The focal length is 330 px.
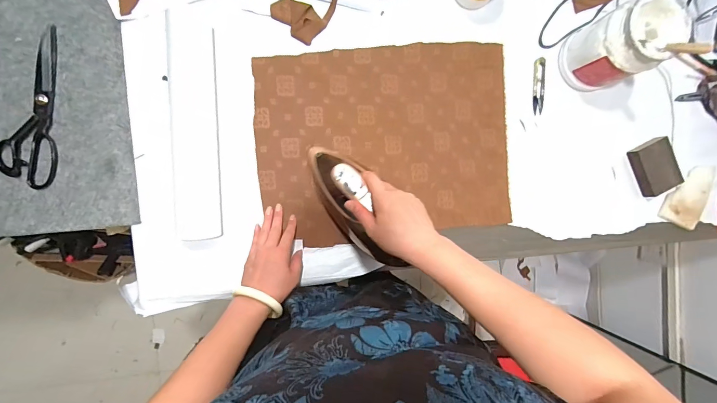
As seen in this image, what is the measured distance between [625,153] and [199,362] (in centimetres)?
87.4

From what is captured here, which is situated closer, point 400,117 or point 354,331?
point 354,331

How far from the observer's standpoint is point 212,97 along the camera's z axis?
56.9 cm

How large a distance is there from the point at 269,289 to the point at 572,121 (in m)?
0.679

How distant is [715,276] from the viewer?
4.090 ft

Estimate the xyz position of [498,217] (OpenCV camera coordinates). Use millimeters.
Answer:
(278, 33, 663)

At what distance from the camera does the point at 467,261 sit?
0.397m

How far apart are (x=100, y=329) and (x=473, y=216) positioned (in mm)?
1487

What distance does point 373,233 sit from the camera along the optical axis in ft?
1.454

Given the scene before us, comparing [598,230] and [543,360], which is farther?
[598,230]

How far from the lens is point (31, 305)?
128.1cm

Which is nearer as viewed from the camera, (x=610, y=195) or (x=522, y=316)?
(x=522, y=316)

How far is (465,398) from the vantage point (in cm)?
20.0

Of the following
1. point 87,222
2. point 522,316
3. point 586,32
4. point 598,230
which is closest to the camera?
point 522,316

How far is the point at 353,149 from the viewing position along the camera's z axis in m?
0.620

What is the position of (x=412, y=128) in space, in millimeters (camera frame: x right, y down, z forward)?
(102, -139, 634)

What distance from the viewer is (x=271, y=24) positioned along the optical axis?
1.932 feet

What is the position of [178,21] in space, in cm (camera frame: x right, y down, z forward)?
(-28.9, -28.9, 53.3)

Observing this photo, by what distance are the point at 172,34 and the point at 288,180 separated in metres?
0.295

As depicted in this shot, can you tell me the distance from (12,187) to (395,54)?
68.4cm

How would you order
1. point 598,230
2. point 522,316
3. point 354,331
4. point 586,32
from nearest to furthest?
point 354,331 → point 522,316 → point 586,32 → point 598,230

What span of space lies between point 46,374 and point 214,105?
57.76 inches

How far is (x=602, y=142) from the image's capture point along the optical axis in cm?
71.3
